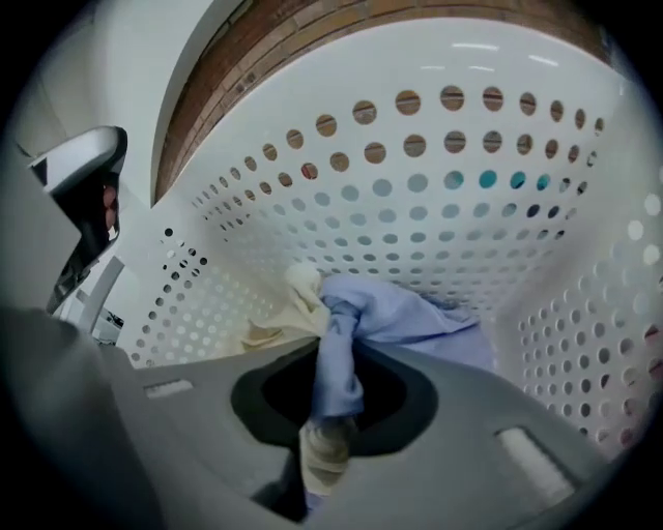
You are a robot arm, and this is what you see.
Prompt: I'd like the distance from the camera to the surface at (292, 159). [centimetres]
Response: 7.1 cm

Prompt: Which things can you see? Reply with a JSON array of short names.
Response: ["white perforated basket", "light blue cloth", "cream cloth", "grey gripper", "white and black device", "brown brick-like surface"]

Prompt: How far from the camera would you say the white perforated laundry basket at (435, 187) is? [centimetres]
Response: 7.1 cm

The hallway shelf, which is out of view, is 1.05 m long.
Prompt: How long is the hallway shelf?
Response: 1.05 m

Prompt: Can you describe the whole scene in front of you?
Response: My grey gripper is reaching into a white plastic basket full of round holes. A light blue cloth and a cream cloth are bunched up at the gripper, with some of the fabric between its jaws. Beyond the basket there is a brown, brick-like surface, and a white and black device is off to the left.

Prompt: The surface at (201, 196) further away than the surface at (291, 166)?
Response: yes

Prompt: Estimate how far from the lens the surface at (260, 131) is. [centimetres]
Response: 6.1 cm

